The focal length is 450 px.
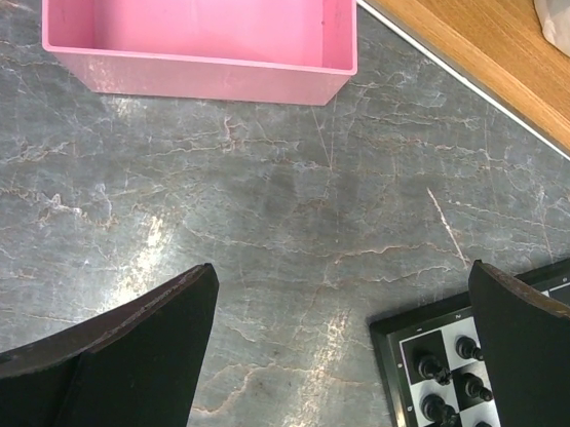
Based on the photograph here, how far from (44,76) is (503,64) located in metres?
0.310

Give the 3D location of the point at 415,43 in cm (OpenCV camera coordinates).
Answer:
(9.6, -12.5, 31.7)

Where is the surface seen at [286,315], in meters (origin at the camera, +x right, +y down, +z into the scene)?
(0.002, 0.070, 0.304)

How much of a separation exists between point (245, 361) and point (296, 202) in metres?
0.112

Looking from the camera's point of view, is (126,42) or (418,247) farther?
(418,247)

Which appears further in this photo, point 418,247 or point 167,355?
point 418,247

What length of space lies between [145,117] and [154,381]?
8.73 inches

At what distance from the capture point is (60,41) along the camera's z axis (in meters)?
0.232

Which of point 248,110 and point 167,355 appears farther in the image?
point 248,110

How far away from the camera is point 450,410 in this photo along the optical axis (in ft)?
0.901

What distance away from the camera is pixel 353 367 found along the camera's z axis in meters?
0.310

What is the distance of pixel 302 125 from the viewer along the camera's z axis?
308 mm

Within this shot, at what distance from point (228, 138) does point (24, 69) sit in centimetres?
12.3

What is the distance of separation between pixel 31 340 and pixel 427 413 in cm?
25.5

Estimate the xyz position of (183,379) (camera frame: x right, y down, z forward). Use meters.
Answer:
(-0.027, 0.044, 0.122)

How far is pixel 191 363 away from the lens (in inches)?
5.04

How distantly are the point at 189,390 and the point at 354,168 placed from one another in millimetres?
217

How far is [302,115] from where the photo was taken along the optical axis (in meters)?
0.308

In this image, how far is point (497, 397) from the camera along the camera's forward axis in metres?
0.115

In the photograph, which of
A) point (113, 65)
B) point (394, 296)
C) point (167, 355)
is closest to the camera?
point (167, 355)

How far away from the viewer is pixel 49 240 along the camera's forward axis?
28.6 cm

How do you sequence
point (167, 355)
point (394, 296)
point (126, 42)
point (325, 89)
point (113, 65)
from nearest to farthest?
point (167, 355), point (113, 65), point (325, 89), point (126, 42), point (394, 296)

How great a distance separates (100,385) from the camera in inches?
3.26
